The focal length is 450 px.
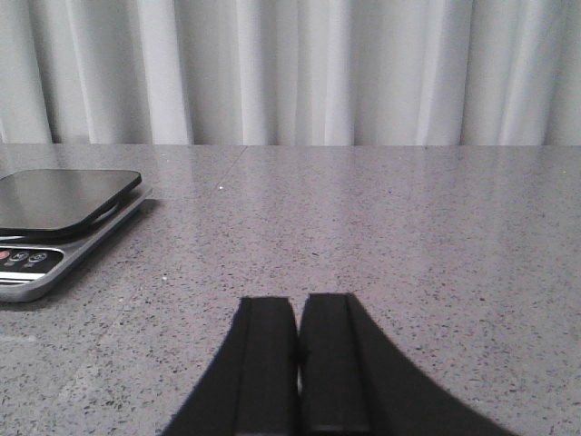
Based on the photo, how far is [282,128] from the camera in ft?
2.348

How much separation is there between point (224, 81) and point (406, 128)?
0.295 metres

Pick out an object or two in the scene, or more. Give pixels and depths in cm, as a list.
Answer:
- scale (54,227): 34.2 cm

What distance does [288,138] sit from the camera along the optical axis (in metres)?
0.720

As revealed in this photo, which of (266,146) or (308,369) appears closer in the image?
(308,369)

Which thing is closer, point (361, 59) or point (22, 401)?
point (22, 401)

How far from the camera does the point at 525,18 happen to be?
61.2 cm

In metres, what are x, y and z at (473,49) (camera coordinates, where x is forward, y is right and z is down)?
(0.648, 0.267, -0.227)

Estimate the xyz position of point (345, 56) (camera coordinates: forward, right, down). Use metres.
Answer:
(0.654, 0.084, -0.220)

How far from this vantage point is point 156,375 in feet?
0.798

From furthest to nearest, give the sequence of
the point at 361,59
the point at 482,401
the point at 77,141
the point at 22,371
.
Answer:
the point at 77,141
the point at 361,59
the point at 22,371
the point at 482,401

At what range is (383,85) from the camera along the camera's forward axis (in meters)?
0.679

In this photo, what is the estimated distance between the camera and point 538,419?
0.212 meters

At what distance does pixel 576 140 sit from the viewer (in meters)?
0.675

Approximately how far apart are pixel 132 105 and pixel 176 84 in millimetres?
106

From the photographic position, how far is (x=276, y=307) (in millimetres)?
99

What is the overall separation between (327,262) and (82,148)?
520mm

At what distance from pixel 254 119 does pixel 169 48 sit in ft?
0.531
